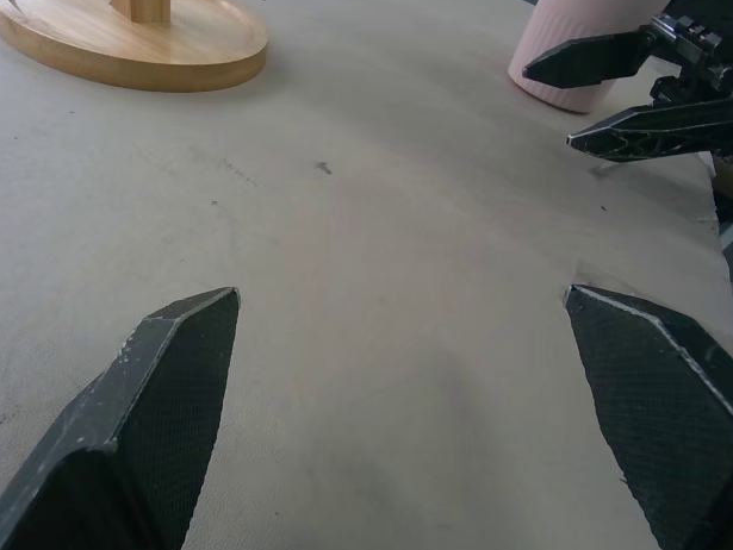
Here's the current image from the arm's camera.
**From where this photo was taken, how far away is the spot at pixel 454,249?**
186 millimetres

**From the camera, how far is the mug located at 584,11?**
296 millimetres

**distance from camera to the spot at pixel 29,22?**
200 millimetres

